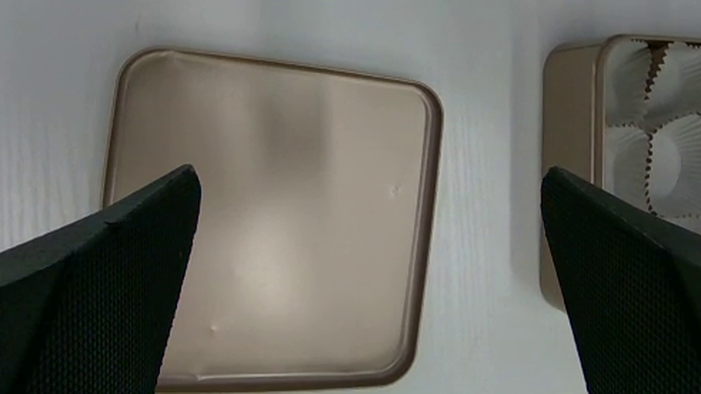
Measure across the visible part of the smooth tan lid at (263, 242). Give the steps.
Real size ≈ 18.7 cm
Edges: (246, 388), (284, 65)
Size in the image = √((284 − 246)² + (388 − 65)²) = 325 px
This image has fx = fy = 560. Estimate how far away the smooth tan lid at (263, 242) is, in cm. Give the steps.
Depth = focal length × real size ÷ size in the image = 560 × 18.7 ÷ 325 = 32.2 cm
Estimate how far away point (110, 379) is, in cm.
10.0
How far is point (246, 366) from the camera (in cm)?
31.9
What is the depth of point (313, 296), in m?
0.331
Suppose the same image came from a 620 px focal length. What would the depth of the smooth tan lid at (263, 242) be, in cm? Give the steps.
Depth = focal length × real size ÷ size in the image = 620 × 18.7 ÷ 325 = 35.7 cm
